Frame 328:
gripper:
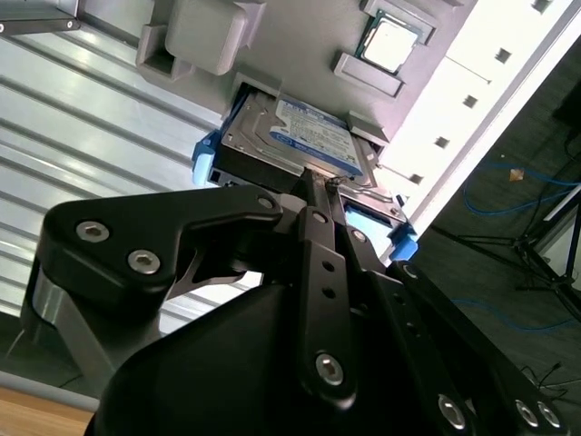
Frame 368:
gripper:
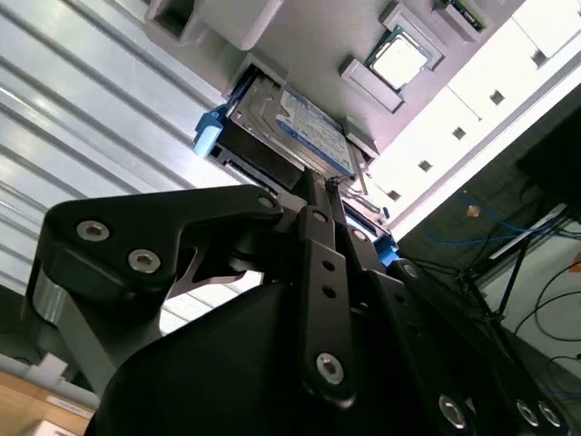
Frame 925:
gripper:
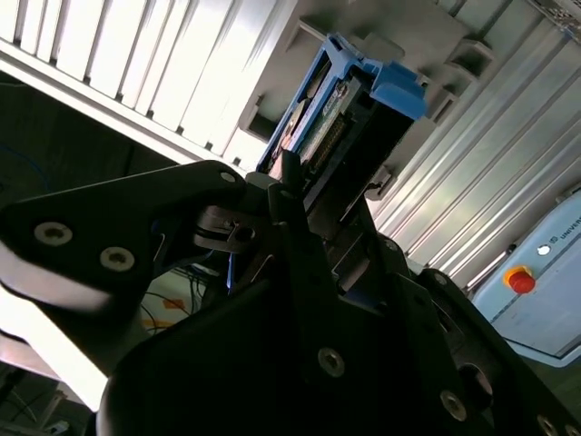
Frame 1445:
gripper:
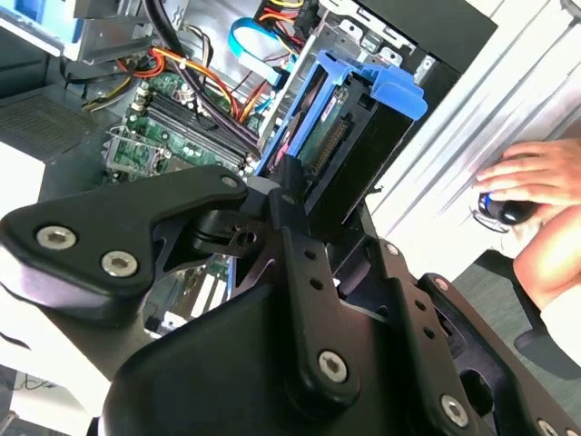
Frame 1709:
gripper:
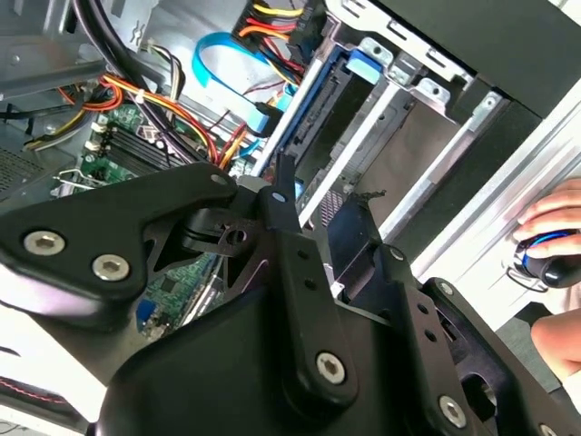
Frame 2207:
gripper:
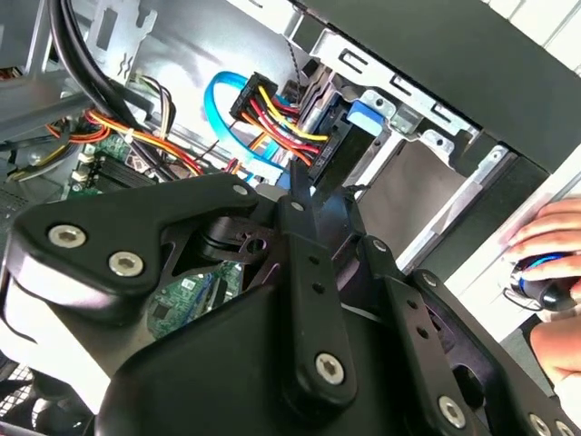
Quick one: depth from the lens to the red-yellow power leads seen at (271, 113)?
16.9 cm from the camera.

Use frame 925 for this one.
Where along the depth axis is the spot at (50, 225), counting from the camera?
About 7.0 cm from the camera.

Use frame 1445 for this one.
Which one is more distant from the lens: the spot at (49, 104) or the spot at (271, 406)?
The farther one is the spot at (49, 104).

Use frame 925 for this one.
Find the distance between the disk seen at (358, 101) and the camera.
Approximately 13.2 cm.

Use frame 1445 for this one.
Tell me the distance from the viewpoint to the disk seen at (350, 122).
Looks like 13.0 cm.

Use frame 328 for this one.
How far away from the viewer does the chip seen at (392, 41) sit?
Close to 26.4 cm.

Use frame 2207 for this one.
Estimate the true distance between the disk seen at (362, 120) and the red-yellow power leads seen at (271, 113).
It comes to 4.2 cm.

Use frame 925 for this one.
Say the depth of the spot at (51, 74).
Depth: 41.6 cm.

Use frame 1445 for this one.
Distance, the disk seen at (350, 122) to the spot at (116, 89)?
About 38.5 cm apart.

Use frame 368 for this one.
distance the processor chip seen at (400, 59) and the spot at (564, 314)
I'd say 153.7 cm.

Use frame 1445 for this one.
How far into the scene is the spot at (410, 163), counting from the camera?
Close to 46.4 cm.

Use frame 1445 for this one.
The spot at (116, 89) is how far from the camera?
41.9 cm.

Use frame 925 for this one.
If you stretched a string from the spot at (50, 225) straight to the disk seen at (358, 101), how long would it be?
roughly 10.5 cm

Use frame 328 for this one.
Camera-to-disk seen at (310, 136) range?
22.3 cm, roughly.

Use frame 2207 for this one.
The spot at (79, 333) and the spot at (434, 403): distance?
About 6.5 cm, straight-line.

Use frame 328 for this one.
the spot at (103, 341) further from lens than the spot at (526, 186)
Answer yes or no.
No

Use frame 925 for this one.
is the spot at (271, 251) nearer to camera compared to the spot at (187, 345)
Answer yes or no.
No

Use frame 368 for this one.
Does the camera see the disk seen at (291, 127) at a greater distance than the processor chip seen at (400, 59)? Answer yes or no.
No

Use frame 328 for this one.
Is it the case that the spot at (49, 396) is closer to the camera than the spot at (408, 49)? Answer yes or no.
No

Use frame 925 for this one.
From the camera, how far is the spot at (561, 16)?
Depth: 33.8 cm.

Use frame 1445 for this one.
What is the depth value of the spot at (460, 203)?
I'd say 48.9 cm.

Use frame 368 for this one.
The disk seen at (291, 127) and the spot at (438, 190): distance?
My estimate is 20.0 cm.

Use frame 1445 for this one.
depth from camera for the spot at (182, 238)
Maybe 10.6 cm.

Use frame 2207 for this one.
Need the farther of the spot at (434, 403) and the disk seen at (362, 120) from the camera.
It would be the disk seen at (362, 120).

